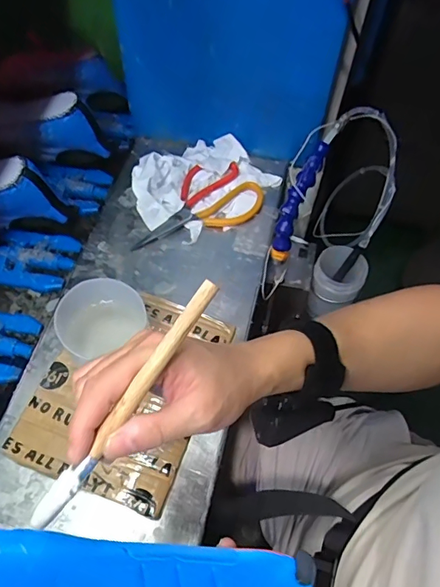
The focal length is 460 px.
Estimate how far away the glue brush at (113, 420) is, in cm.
26.8
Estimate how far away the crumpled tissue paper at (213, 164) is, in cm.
62.9
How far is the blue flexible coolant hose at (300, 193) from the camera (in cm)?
55.5
